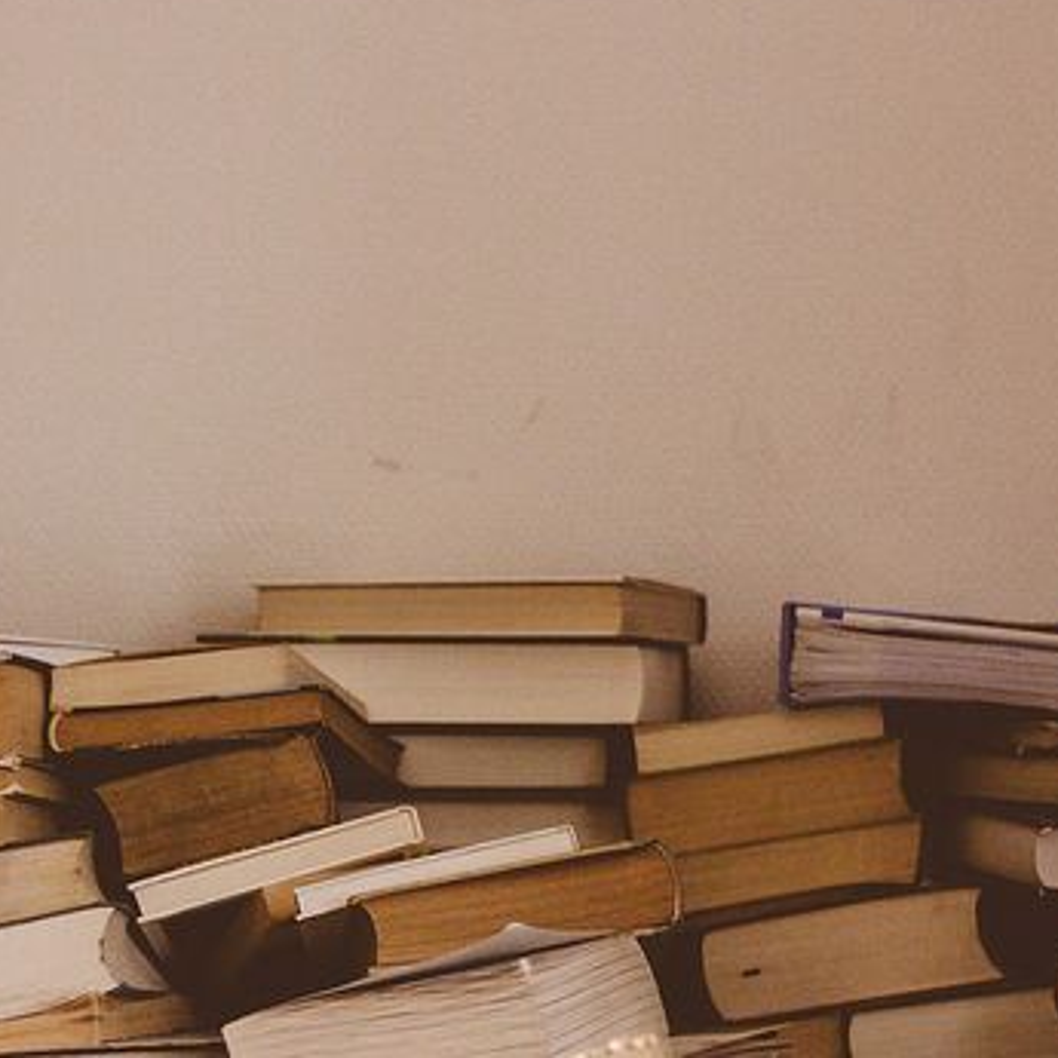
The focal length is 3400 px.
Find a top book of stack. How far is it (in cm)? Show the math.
Location: (483, 611)
Edge pixels: (259, 611), (703, 611)
Size in pixels = 703 - 259 = 444 px
True size ≈ 20.4 cm
Depth = focal length · true size / size in pixels = 3400 · 20.4 / 444 = 156.2 cm
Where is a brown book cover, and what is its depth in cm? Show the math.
Location: (234, 728)
Edge pixels: (50, 722), (400, 746)
Size in pixels = √((400 - 50)² + (746 - 722)²) = 351 px
True size ≈ 15.0 cm
Depth = focal length · true size / size in pixels = 3400 · 15.0 / 351 = 145.3 cm
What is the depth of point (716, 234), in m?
1.766
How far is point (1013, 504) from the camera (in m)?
1.745
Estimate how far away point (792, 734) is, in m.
1.528
